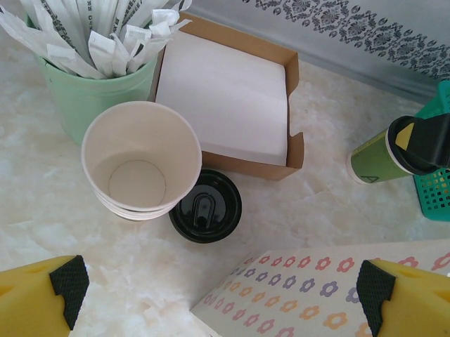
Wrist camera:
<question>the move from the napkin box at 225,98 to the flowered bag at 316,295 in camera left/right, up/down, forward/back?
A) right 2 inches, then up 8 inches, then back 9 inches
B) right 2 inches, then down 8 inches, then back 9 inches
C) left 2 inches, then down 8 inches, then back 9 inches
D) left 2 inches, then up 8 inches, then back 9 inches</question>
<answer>B) right 2 inches, then down 8 inches, then back 9 inches</answer>
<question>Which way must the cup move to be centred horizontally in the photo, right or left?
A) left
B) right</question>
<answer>A) left</answer>
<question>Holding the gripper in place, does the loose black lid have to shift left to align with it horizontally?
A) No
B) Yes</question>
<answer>A) No</answer>
